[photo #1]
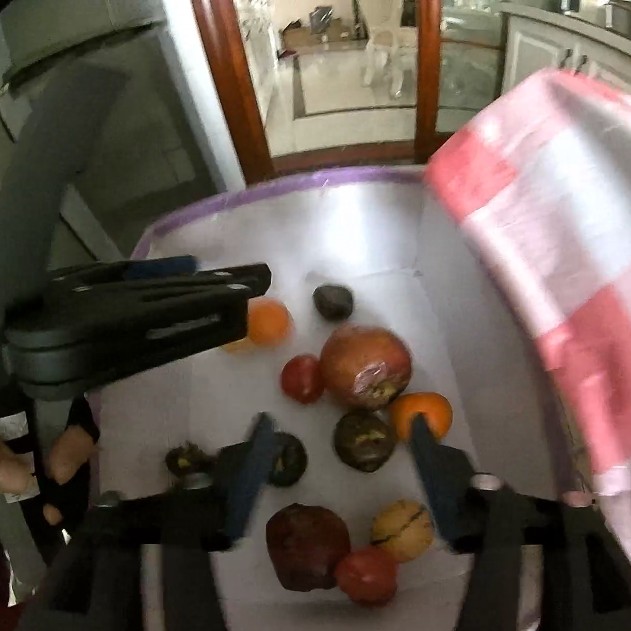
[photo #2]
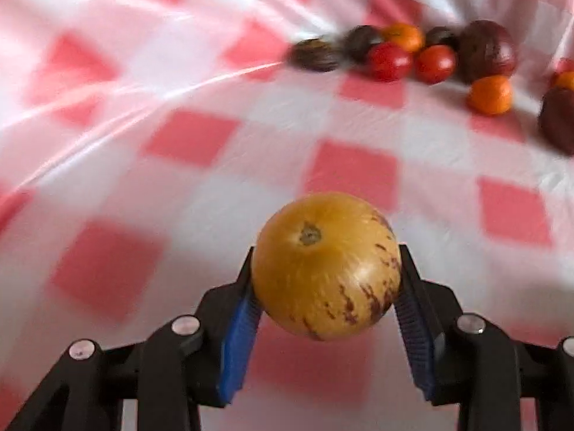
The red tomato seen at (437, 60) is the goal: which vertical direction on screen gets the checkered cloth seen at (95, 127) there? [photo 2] Up
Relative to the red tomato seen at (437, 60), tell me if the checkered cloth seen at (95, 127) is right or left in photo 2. Left
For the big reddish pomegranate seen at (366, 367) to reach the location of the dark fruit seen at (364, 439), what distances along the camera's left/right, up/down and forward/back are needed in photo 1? Left 0.0 cm, down 5.0 cm, forward 0.2 cm
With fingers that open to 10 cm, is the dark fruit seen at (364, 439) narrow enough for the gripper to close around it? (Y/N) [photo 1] Y
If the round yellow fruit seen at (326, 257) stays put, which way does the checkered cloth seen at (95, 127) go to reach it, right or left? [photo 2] Right
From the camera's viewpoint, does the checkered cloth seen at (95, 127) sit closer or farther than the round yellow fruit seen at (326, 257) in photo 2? Farther
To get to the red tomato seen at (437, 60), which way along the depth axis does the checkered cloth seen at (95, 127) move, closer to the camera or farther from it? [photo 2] Farther
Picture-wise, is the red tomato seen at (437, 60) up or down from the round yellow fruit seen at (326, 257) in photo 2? Up
